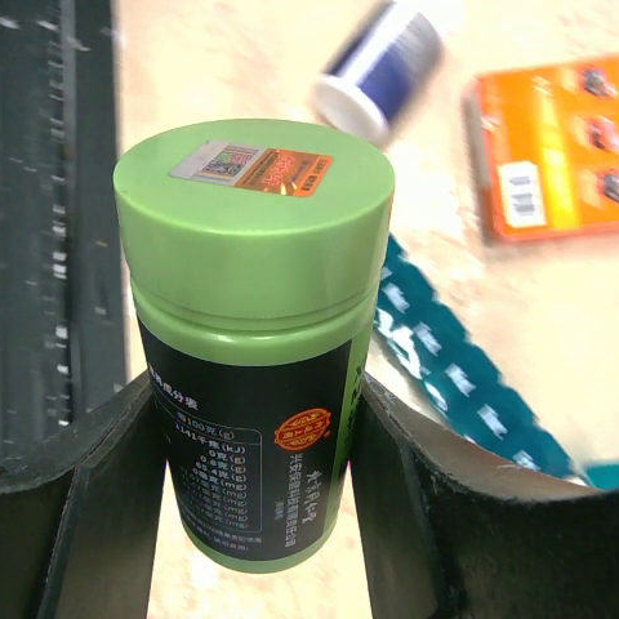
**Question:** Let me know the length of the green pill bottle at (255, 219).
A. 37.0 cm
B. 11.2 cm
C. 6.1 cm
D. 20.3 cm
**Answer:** B. 11.2 cm

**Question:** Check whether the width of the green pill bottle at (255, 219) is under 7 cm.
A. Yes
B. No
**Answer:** A. Yes

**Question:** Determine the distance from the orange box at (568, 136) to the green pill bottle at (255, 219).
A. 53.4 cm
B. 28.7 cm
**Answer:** B. 28.7 cm

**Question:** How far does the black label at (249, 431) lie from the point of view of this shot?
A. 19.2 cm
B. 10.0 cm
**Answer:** B. 10.0 cm

